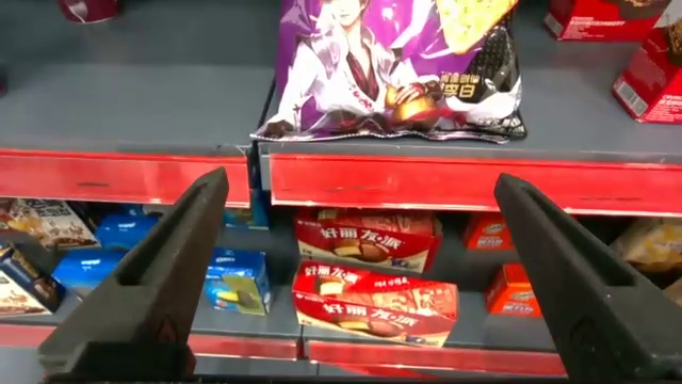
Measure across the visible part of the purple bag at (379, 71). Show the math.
Actual size ≈ 15.4 cm
Edges: (276, 71), (517, 71)
Apparent size = 517 − 276 = 241 px
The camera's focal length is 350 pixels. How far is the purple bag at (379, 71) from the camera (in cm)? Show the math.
Depth = focal length × actual size ÷ apparent size = 350 × 15.4 ÷ 241 = 22.4 cm
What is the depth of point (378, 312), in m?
0.478
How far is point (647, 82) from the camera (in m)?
0.258
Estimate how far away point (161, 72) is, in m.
0.323
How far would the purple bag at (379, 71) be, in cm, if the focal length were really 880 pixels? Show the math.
Depth = focal length × actual size ÷ apparent size = 880 × 15.4 ÷ 241 = 56.2 cm
